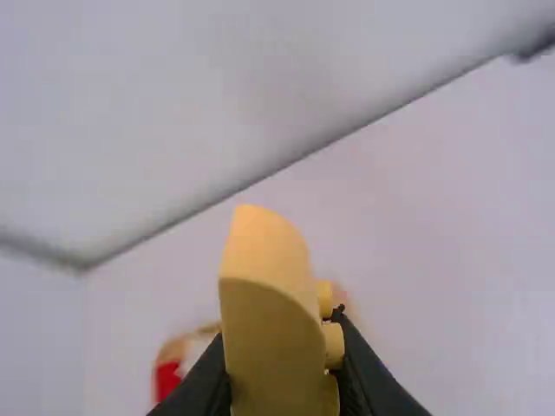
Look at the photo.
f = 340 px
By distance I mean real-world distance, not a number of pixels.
Euclidean the spot at (395, 360)–the spot at (55, 185): 474 mm
the spot at (78, 391) to the spot at (430, 372) straight line: 473 mm
the spot at (395, 360) z-depth: 337 mm
camera depth of the spot at (484, 378): 302 mm
camera depth of the spot at (452, 321): 330 mm
estimated depth of the spot at (55, 185): 452 mm
the spot at (430, 372) depth (from camera): 321 mm
range to the spot at (78, 391): 479 mm
